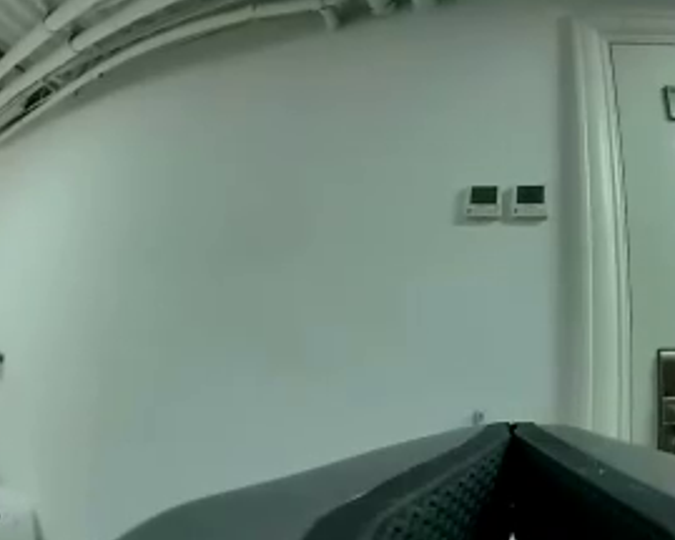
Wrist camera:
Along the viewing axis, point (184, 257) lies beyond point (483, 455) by 129.9 cm.
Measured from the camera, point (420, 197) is 99.0 cm away.
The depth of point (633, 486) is 5.5 cm.
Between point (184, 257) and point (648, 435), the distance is 145.5 cm.
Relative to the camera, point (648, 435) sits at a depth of 58.6 cm.
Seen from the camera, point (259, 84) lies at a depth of 147.2 cm.
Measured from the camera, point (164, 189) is 156.0 cm away.
